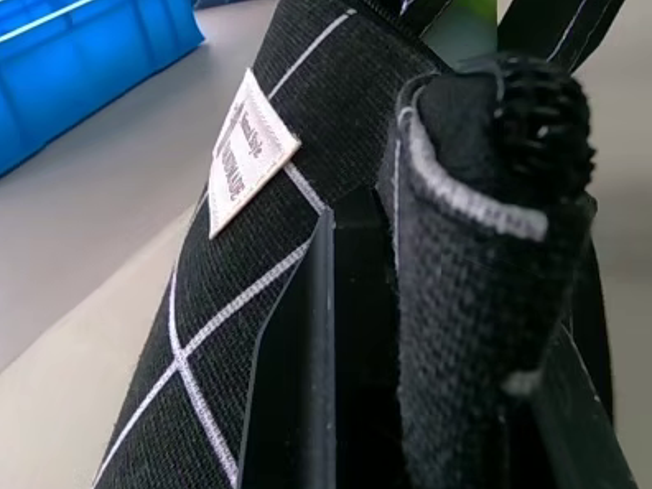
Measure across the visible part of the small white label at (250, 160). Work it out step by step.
Real span: about 2.8 cm
Edges: (218, 232), (273, 109)
Span in the image = sqrt((273 - 218)^2 + (232 - 109)^2) = 135 px
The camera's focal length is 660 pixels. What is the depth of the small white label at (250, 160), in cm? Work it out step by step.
Distance from the camera = focal length * real span / span in the image = 660 * 2.8 / 135 = 13.7 cm
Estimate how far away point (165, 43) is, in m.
0.575
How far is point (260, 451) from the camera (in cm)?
6.5
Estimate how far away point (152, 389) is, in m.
0.120
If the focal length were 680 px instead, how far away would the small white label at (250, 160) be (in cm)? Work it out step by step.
Distance from the camera = focal length * real span / span in the image = 680 * 2.8 / 135 = 14.1 cm
